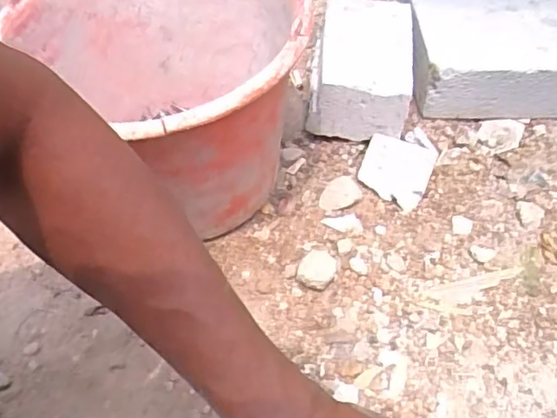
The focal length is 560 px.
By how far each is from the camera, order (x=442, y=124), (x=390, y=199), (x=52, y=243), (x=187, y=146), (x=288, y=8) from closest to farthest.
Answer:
(x=52, y=243), (x=187, y=146), (x=288, y=8), (x=390, y=199), (x=442, y=124)

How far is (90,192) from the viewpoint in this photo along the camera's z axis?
282 millimetres

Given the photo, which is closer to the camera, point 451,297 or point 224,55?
point 451,297

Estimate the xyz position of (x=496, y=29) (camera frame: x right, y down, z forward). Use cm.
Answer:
(25.2, -20.7, 65.5)

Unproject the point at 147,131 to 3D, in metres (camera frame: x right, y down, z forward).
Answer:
(-0.092, -0.055, 0.397)

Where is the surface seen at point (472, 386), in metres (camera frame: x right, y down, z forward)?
(0.168, 0.154, 0.486)

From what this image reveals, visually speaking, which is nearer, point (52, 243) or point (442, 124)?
point (52, 243)

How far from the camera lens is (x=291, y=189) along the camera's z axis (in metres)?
0.624

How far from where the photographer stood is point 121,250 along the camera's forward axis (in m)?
0.295

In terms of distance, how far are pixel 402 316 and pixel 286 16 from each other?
0.299 metres

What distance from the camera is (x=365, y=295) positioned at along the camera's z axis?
1.768ft

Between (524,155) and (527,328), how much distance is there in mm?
217

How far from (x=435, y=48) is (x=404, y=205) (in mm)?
187

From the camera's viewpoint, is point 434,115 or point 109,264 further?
point 434,115

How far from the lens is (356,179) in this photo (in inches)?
24.45

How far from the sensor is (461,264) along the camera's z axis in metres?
0.556

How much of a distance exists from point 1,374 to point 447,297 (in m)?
0.411

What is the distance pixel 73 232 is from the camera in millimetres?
290

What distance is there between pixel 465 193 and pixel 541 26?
228mm

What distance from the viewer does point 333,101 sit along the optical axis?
2.007ft

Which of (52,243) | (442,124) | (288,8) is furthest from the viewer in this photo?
(442,124)

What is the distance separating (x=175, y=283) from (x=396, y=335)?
0.276 m

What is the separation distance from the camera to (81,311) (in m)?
0.531
